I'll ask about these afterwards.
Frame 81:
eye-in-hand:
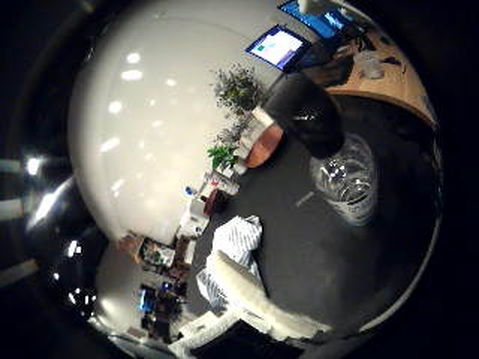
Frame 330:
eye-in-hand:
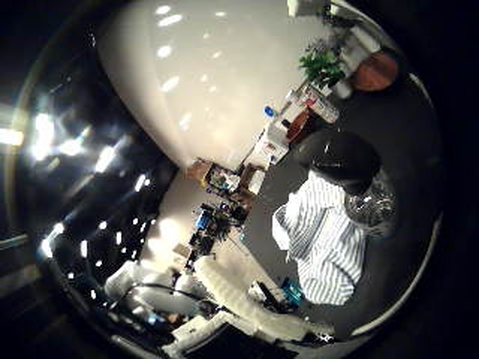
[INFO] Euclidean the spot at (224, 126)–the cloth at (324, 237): 135 centimetres
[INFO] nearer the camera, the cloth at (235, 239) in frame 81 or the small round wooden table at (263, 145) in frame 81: the cloth
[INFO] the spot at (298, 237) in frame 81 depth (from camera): 21 centimetres
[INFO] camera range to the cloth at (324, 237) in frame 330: 19 centimetres
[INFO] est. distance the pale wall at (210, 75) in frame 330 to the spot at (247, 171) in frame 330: 126 centimetres
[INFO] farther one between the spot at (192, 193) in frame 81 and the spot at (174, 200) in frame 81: the spot at (174, 200) in frame 81
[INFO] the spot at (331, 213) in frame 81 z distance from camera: 17 centimetres
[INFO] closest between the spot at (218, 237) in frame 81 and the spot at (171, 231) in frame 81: the spot at (218, 237) in frame 81
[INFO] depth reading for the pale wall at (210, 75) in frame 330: 69 centimetres
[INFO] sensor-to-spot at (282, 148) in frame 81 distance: 45 centimetres
